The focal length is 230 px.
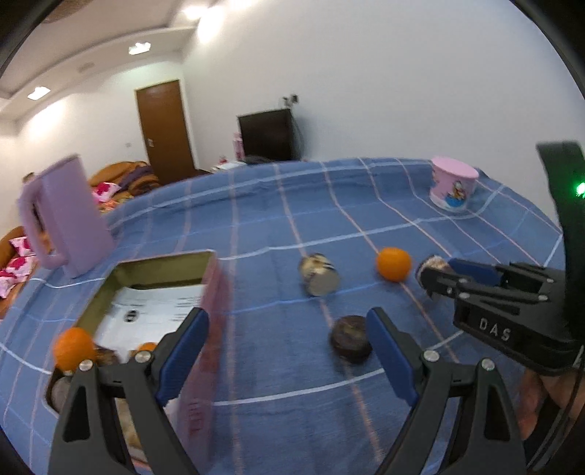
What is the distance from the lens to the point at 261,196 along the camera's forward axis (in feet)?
1.279

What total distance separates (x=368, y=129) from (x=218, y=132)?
2.357 m

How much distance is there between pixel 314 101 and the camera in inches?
50.69

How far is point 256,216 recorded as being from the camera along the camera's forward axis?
1.206 feet

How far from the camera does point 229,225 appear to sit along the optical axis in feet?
1.170

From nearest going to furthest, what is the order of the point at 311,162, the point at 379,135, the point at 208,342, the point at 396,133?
the point at 208,342 → the point at 311,162 → the point at 396,133 → the point at 379,135

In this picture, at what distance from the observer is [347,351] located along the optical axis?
143mm

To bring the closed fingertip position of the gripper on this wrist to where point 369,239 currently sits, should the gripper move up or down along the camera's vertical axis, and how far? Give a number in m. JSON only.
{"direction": "up", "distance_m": 0.048}

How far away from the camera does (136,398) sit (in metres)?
0.045

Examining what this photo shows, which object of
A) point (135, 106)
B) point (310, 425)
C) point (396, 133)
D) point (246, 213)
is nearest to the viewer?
point (310, 425)

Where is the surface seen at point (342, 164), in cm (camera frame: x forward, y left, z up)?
(40.9, -11.1, 16.8)

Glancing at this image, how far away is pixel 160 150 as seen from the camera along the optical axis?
11.045ft

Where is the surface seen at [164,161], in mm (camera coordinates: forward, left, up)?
(3498, 2281, 1659)

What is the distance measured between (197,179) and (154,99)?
4.188 meters

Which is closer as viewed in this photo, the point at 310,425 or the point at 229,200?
the point at 310,425

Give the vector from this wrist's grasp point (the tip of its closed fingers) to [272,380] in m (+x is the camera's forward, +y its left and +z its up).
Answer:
(0.015, 0.010, -0.063)

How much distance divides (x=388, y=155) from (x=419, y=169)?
813mm

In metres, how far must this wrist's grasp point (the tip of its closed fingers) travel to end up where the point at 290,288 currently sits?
0.096

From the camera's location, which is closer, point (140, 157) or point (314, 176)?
point (314, 176)

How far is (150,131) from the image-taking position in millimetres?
3079

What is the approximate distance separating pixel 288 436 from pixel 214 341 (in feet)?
0.307

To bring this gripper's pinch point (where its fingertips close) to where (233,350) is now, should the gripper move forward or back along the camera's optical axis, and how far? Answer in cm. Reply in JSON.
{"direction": "forward", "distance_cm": 4.0}

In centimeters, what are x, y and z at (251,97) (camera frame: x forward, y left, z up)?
(180.4, 33.9, 149.7)

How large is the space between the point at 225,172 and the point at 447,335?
43.8cm

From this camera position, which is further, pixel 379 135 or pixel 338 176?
pixel 379 135

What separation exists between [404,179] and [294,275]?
33.1 cm

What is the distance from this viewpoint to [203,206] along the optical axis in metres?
0.387
